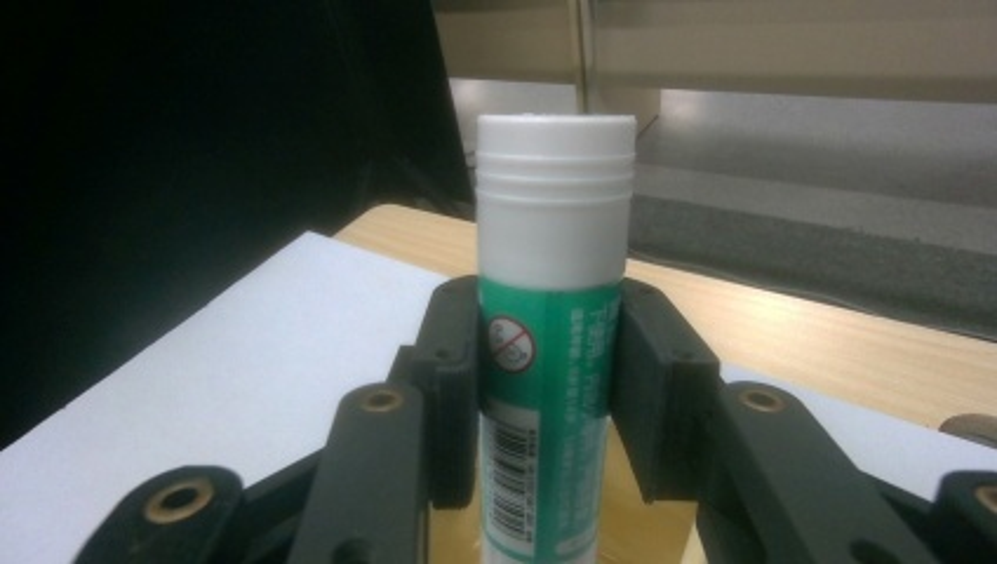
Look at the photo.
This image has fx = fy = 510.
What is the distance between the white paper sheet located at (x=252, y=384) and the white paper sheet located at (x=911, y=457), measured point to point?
approximately 40.2 centimeters

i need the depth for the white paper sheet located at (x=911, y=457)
approximately 25.1 centimeters

